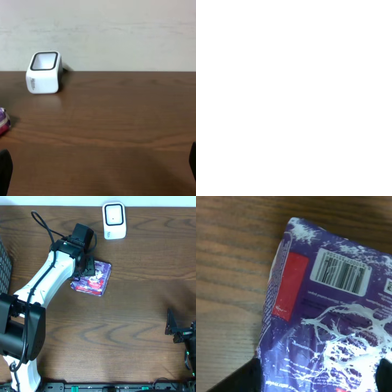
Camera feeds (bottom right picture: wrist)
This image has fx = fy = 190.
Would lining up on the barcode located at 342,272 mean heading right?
Yes.

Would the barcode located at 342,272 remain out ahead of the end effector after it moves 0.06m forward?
No.

